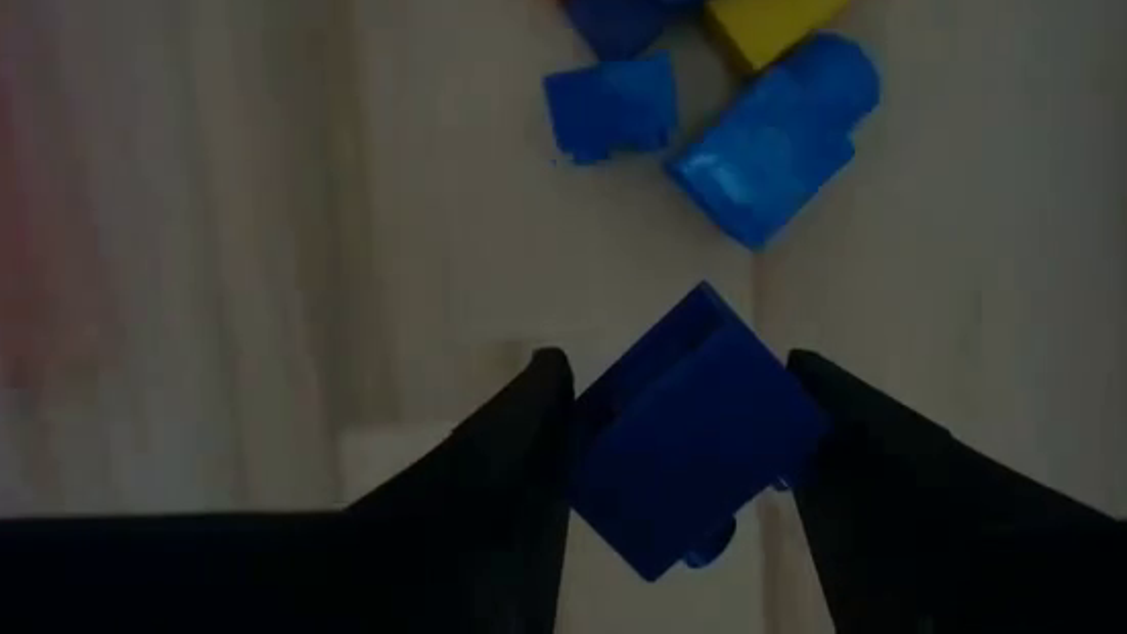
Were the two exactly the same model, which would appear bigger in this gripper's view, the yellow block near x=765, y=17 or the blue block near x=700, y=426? the blue block
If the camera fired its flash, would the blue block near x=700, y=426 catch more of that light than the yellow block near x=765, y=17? yes
